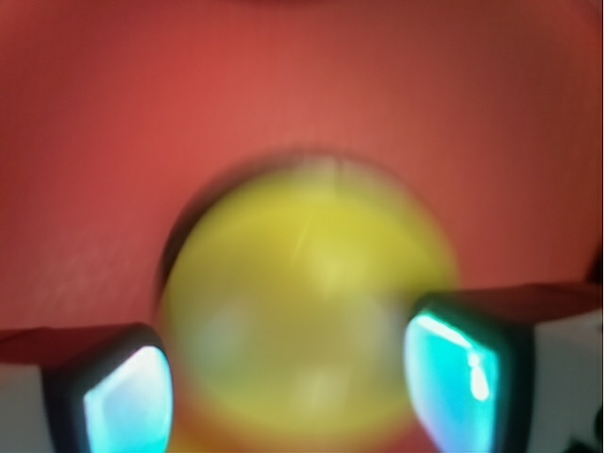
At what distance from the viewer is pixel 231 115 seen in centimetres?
10.6

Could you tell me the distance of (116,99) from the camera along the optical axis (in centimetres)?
10.3

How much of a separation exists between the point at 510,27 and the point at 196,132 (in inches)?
4.93

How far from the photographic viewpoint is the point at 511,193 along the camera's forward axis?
4.44 inches

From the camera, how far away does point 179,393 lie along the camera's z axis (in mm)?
110

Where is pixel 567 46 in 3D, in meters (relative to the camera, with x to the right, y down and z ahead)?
(0.115, -0.076, 0.110)

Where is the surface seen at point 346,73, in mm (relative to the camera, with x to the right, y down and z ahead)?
(21, -55, 107)

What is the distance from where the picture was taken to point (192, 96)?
0.343 feet

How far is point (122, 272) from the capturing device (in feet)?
0.352

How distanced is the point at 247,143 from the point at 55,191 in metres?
0.070

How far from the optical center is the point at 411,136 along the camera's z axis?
0.109m

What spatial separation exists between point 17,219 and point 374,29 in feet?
0.473

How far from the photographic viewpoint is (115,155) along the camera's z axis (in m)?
0.105

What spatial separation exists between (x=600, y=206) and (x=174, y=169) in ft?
0.557
